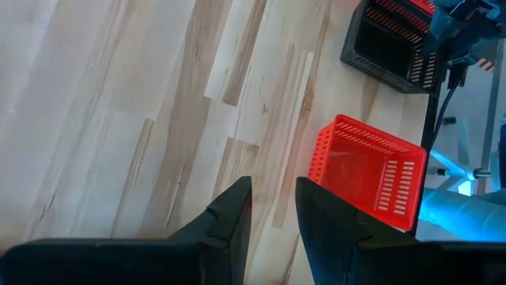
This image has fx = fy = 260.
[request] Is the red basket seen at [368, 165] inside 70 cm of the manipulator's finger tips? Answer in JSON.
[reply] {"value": true}
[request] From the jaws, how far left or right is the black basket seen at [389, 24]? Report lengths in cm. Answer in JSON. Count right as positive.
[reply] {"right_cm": 21}
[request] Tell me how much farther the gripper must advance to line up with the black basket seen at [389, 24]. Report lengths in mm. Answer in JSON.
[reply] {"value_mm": 356}
